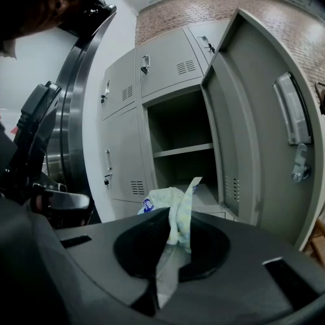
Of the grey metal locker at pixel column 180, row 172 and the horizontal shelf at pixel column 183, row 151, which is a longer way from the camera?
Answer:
the grey metal locker
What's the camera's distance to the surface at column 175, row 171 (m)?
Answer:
0.743 m
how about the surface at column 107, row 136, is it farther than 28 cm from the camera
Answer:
yes
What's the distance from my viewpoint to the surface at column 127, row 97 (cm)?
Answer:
41.1 cm
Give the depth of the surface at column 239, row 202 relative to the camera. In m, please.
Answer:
0.178 m
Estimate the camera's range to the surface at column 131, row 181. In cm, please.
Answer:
44.2 cm
